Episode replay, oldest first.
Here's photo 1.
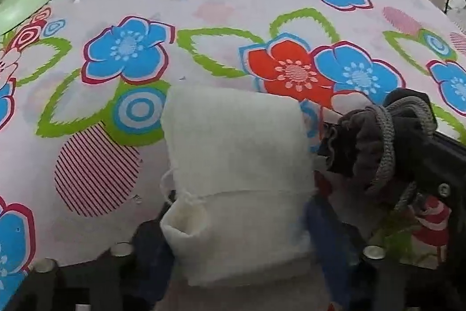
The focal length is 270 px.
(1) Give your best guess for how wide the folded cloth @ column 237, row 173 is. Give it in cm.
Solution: 5.8
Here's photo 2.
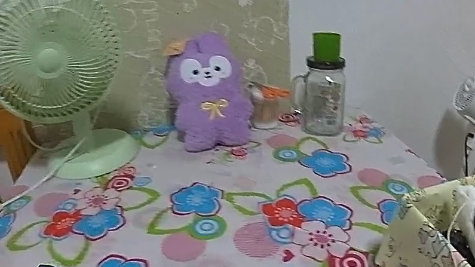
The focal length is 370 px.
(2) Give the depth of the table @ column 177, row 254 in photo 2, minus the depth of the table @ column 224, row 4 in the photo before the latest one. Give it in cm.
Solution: 18.7
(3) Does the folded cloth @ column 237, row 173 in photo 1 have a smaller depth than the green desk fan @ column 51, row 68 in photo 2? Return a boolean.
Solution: True
